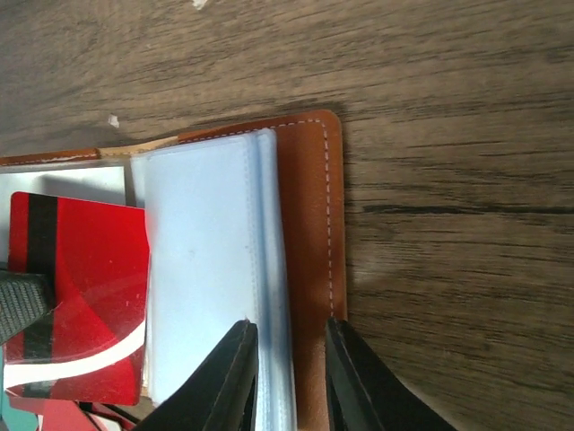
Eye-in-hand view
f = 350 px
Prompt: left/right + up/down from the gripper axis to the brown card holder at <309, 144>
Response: Right by 0.5cm / up by 4.8cm.

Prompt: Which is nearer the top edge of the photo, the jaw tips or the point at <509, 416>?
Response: The jaw tips.

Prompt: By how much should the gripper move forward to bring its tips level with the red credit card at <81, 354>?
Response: 2.9cm.

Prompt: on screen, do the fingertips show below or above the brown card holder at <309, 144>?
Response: Below.

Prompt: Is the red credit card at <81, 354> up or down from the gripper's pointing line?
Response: Down.

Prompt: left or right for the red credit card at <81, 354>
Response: Left.

